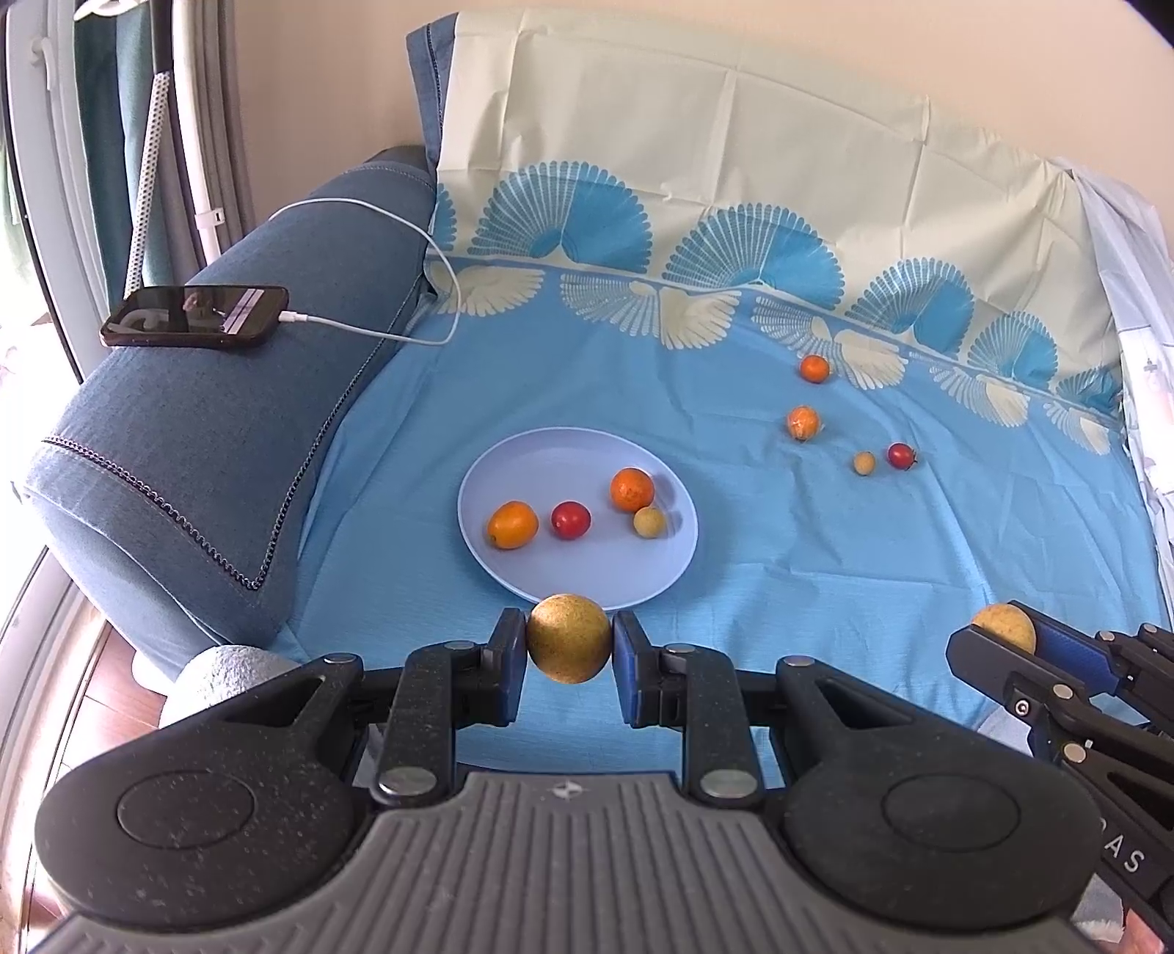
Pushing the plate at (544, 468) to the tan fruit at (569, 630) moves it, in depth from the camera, closer
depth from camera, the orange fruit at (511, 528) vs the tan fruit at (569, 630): farther
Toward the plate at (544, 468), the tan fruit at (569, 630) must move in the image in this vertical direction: up.
